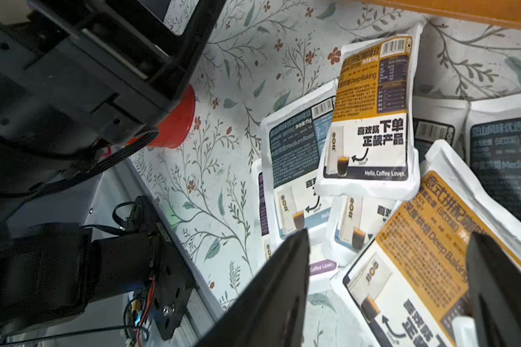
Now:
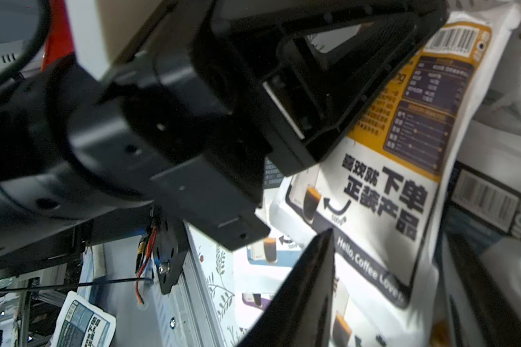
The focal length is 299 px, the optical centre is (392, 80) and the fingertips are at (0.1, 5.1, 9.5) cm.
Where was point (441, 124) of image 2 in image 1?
[400, 86]
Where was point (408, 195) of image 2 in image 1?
[395, 126]
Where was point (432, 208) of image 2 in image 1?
[407, 124]
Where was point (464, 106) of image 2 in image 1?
[409, 74]
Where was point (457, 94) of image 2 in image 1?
[403, 70]
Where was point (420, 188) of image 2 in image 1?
[399, 119]
